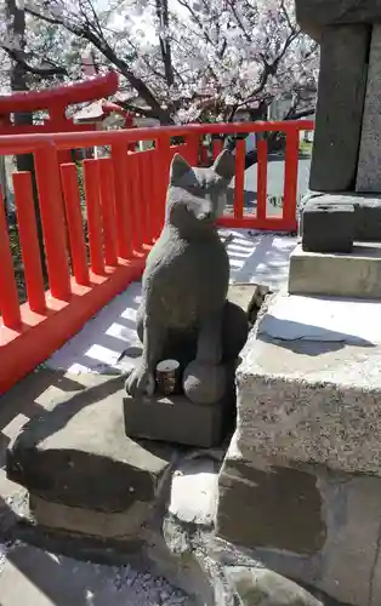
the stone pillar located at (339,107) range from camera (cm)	226
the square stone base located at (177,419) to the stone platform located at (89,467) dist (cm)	25
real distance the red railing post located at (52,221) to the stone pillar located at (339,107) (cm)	112
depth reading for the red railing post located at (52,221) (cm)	284
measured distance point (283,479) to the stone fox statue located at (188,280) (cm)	54
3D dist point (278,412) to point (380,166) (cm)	89
